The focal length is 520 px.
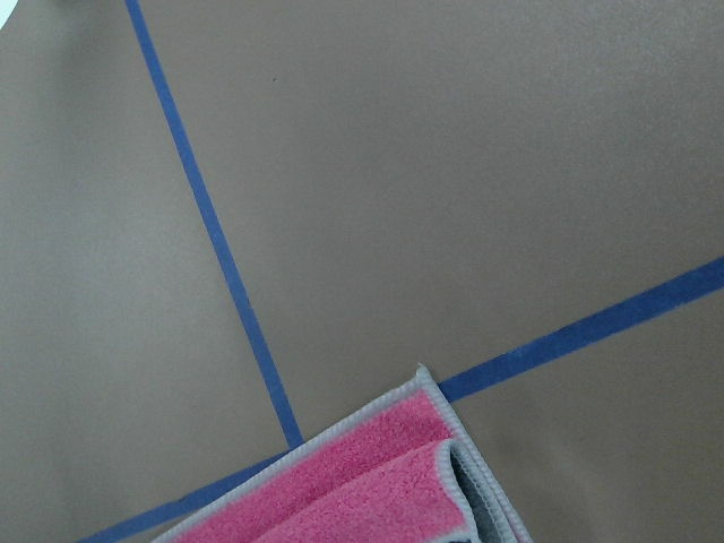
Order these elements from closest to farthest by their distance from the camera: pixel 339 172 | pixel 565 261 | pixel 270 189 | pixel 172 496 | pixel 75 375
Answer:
pixel 565 261
pixel 339 172
pixel 270 189
pixel 172 496
pixel 75 375

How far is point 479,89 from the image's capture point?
0.760 ft

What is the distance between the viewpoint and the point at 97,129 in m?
0.360

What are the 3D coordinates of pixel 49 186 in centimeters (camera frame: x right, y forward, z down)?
(-23.2, 38.5, -6.2)

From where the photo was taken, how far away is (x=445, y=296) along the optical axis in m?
0.235

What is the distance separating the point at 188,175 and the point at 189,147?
1.7 centimetres

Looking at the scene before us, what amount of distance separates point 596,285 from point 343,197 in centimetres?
12.4

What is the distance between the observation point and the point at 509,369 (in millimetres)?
220

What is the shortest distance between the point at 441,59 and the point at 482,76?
2.2cm

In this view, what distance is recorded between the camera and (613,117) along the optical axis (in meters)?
0.205

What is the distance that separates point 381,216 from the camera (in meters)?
0.252

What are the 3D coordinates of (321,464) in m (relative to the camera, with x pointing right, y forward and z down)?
(-0.020, 0.258, 0.096)

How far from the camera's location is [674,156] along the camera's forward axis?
0.195 metres

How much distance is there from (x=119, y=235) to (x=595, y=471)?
0.305 m

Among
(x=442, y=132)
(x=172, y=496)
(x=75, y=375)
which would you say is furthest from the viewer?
(x=75, y=375)

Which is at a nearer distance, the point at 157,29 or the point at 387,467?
the point at 387,467

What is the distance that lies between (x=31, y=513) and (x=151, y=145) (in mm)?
282

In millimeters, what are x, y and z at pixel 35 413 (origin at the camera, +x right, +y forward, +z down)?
(-239, 381, 105)

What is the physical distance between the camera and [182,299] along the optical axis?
0.313 meters

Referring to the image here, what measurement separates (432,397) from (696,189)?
132 millimetres

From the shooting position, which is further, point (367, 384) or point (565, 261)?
point (367, 384)

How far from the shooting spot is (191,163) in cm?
31.5

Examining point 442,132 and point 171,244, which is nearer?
point 442,132
